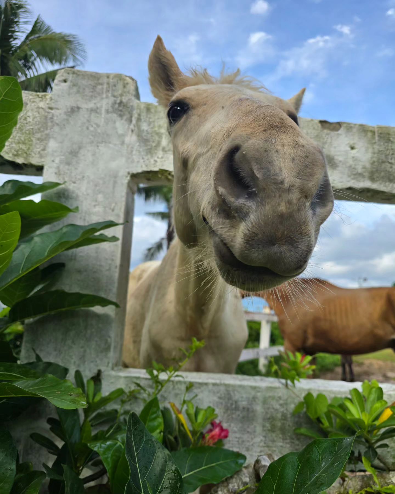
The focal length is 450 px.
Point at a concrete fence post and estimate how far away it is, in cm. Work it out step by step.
Position in the image: (98, 198)
Edges: (86, 376), (96, 74)
Apparent span = sqrt((96 - 86)^2 + (376 - 74)^2) = 302 px
Real span: about 67.2 cm
Distance from the camera = focal length * real span / apparent span = 450 * 67.2 / 302 = 100.1 cm
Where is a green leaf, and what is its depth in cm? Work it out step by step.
Position in the image: (54, 303)
Edges: (9, 311), (115, 302)
Apparent span = sqrt((115 - 9)^2 + (311 - 302)^2) = 106 px
Real span: about 20.1 cm
Distance from the camera = focal length * real span / apparent span = 450 * 20.1 / 106 = 85.3 cm
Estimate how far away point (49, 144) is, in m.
1.023
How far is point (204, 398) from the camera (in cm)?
91.4
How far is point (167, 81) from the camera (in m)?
1.051
